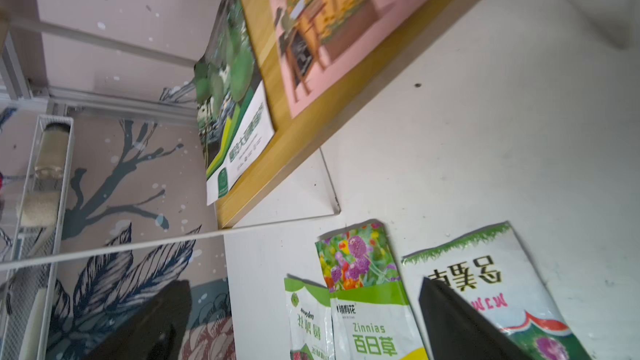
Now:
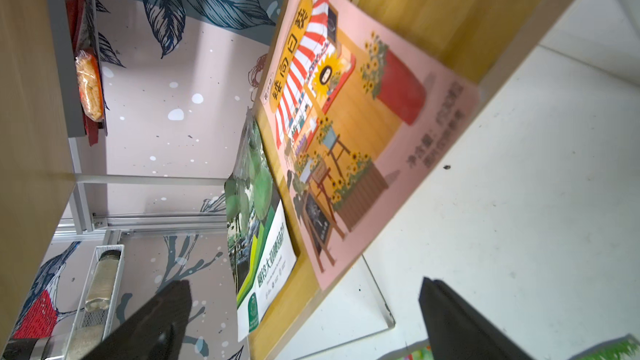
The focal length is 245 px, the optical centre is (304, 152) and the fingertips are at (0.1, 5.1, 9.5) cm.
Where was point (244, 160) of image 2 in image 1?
[221, 39]
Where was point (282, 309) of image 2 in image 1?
[254, 178]
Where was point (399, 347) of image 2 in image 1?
[340, 227]
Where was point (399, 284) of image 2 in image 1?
[351, 181]
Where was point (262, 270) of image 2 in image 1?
[235, 147]
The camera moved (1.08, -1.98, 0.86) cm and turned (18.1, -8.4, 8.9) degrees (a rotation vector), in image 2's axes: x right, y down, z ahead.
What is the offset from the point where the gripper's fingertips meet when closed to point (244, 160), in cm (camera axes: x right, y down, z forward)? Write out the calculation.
Match in image 1: (221, 39)
Lens distortion: small, but non-square pixels can throw off triangulation
Depth ≈ 26.7 cm
Right of the camera ≈ -6.4 cm
Down from the camera ≈ 0.8 cm
From the fingertips = (right, down, depth) − fingertips = (-6.4, 0.8, 26.7) − (0.1, 5.1, 9.5) = (-6.5, -4.3, 17.2) cm
Between the fingers? no
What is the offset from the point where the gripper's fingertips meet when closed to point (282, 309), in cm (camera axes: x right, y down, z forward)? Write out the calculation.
Match in image 1: (254, 178)
Lens distortion: small, but non-square pixels can throw off triangulation
Depth ≈ 16.5 cm
Right of the camera ≈ -1.4 cm
Down from the camera ≈ 9.9 cm
From the fingertips = (right, down, depth) − fingertips = (-1.4, 9.9, 16.5) − (0.1, 5.1, 9.5) = (-1.5, 4.8, 7.0) cm
Between the fingers? no
